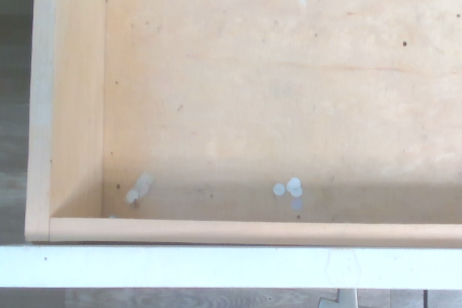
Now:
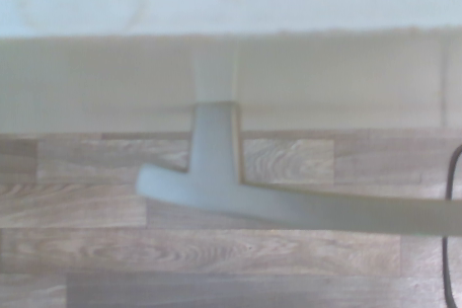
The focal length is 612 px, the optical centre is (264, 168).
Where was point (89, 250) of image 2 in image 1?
[138, 299]
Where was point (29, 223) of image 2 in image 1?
hidden
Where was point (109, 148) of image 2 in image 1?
hidden
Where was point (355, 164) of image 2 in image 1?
hidden
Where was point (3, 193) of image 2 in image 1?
hidden
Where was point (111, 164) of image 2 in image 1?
hidden
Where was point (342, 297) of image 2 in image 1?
out of view
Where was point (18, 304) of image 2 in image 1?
out of view
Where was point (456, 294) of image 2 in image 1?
out of view
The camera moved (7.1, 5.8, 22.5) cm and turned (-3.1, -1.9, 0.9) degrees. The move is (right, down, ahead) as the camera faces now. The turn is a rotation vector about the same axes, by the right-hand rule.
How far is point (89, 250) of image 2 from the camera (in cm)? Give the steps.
Match in image 1: (138, 299)
Lens distortion: small
Corrected for the turn = (138, 299) rotated by (3.1, 1.9, -0.9) degrees = (162, 266)
Parallax in x = 162 − 89 = 73 px
Pixels from centre = 162 − 264 = -102 px
Depth = (focal length × move right − pixels from centre × move ahead) ÷ parallax = (612 × 7.1 − (-102) × 22.5) ÷ 73 = (4345.2 − (-2295)) ÷ 73 = 6640.2 ÷ 73 = 91.0 cm
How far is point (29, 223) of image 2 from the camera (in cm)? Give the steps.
Match in image 1: hidden, so can't triangulate
Depth by eye ≈ 92.5 cm
